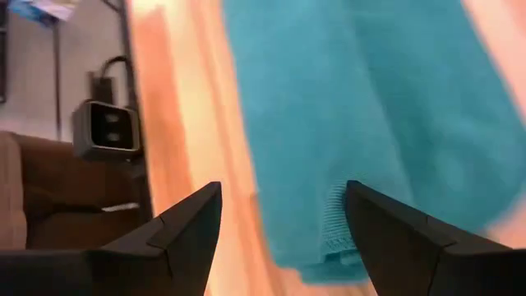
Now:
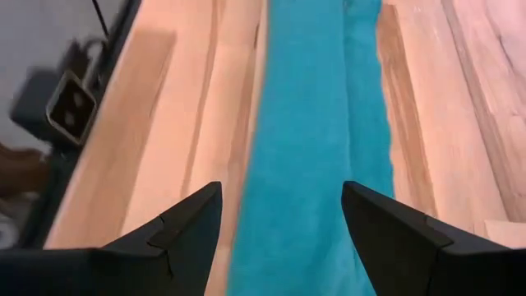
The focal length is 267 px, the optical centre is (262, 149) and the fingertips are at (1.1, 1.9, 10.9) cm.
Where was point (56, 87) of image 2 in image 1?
[84, 118]
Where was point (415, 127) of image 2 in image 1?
out of view
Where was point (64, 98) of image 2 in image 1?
[97, 123]
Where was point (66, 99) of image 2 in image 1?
[100, 122]
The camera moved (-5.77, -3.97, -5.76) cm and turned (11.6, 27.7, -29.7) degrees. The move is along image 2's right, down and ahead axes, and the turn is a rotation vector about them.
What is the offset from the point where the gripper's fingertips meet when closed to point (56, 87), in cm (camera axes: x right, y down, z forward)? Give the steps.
Same point in image 1: (84, 118)
Lens distortion: small
With the camera's turn undone = (84, 118) rotated by (-11.6, -27.7, 29.7) degrees = (-131, -9)
Parallax in x = -131 - 56 = -187 px
Pixels from centre = -131 - 262 = -393 px
Depth = (focal length * move right - pixels from centre * move ahead) / parallax = (267 * (-5.77) - (-393) * (-5.76)) / (-187) = (-1540.59 - 2263.68) / (-187) = -3804.27 / (-187) = 20.3 cm
Right of the camera ~ -15.9 cm
Down from the camera ~ -4.8 cm
Offset = (right, down, depth) - fingertips = (-15.9, -4.8, 20.3) - (1.1, 1.9, 10.9) = (-17.0, -6.7, 9.4) cm
Between the fingers? no
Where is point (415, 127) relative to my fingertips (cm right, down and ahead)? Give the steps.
Same point in image 1: out of view, so can't triangulate
Depth by eye ~ 28.7 cm
Right of the camera ~ 16.6 cm
Down from the camera ~ -2.3 cm
Offset = (right, down, depth) - fingertips = (16.6, -2.3, 28.7) - (1.1, 1.9, 10.9) = (15.5, -4.2, 17.8) cm
Between the fingers? no
